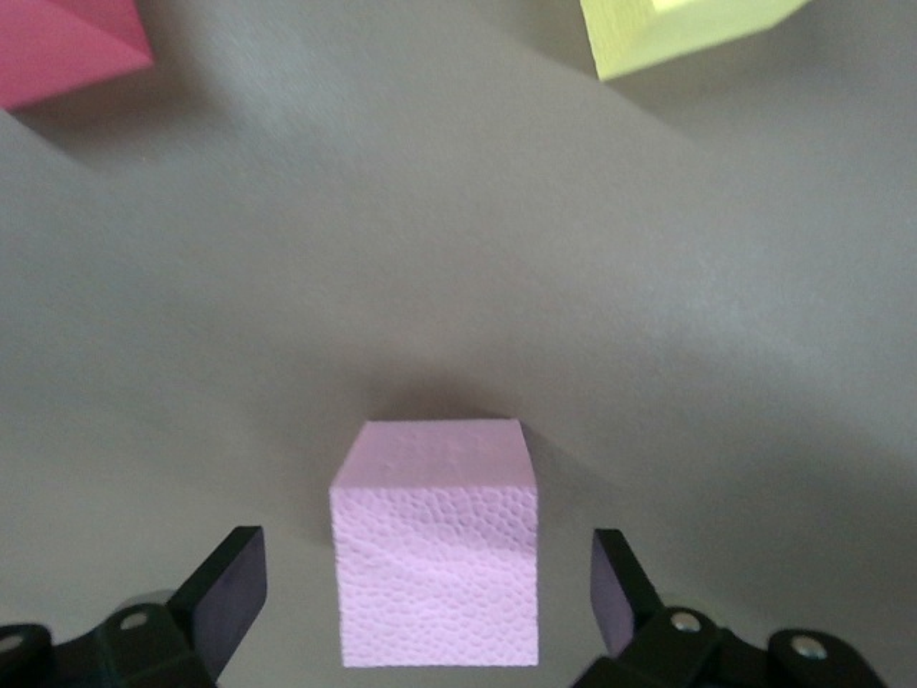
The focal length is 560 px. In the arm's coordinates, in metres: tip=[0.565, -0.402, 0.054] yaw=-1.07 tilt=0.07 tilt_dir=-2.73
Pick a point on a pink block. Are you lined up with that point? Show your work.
Pink block: at (434, 498)
Spot straight below the gripper: (428, 560)
Error right in the image ≈ 0.002 m
Error up in the image ≈ 0.023 m
Image right, in the arm's axes = (cos(yaw), sin(yaw)) = (cos(-1.07), sin(-1.07)) = (0.480, -0.877)
Image up, in the arm's axes = (-sin(yaw), cos(yaw)) = (0.877, 0.480)
Move = error right × image right + error up × image up = 0.002 × (0.480, -0.877) + 0.023 × (0.877, 0.480) = (0.021, 0.009) m
Target = tip + move = (0.565, -0.402) + (0.021, 0.009) = (0.586, -0.393) m
Distance to move = √(0.021² + 0.009²) = 0.023 m
Lined up (within 0.02 m)? 0.023 ≥ 0.02, so no
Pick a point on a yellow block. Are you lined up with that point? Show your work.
Yellow block: at (635, 35)
Spot straight below the gripper: (428, 560)
Error right in the image ≈ 0.061 m
Error up in the image ≈ 0.149 m
Image right, in the arm's axes = (cos(yaw), sin(yaw)) = (cos(-1.07), sin(-1.07)) = (0.480, -0.877)
Image up, in the arm's axes = (-sin(yaw), cos(yaw)) = (0.877, 0.480)
Move = error right × image right + error up × image up = 0.061 × (0.480, -0.877) + 0.149 × (0.877, 0.480) = (0.160, 0.018) m
Target = tip + move = (0.565, -0.402) + (0.160, 0.018) = (0.725, -0.384) m
Distance to move = √(0.160² + 0.018²) = 0.161 m
Lined up (within 0.02 m)? 0.161 ≥ 0.02, so no
